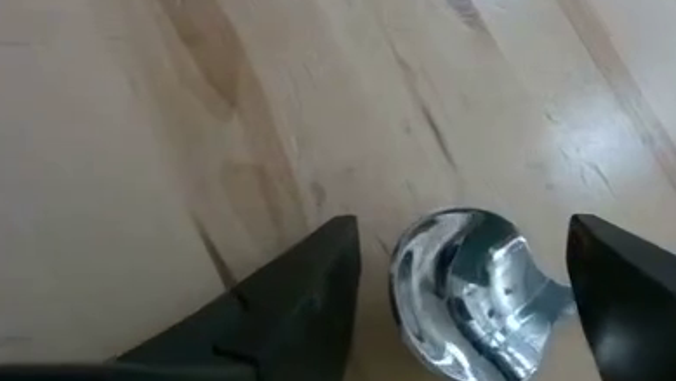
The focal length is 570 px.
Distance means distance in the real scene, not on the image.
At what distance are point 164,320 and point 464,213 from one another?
0.05m

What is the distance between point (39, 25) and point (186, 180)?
0.109 feet

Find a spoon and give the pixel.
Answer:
[466,298]

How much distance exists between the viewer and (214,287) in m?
0.09

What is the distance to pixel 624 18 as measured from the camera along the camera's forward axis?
5.89 inches

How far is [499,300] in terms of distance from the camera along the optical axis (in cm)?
9.6

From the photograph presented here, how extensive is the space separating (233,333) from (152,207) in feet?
0.11

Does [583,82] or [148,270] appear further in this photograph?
[583,82]

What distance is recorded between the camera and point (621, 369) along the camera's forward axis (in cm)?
8.9

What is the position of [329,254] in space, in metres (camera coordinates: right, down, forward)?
(-0.001, 0.010, 0.090)

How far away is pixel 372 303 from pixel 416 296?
1.0 centimetres

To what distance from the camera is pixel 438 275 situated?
95 mm

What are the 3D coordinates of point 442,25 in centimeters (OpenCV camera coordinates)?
(2.4, -3.7, 12.4)

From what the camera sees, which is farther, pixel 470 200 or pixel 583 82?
pixel 583 82

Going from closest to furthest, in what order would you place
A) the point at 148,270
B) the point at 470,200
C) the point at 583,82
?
1. the point at 148,270
2. the point at 470,200
3. the point at 583,82

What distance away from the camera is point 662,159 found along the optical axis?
0.14 meters

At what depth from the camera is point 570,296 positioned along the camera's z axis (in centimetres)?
10.8

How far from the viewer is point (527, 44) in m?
0.13
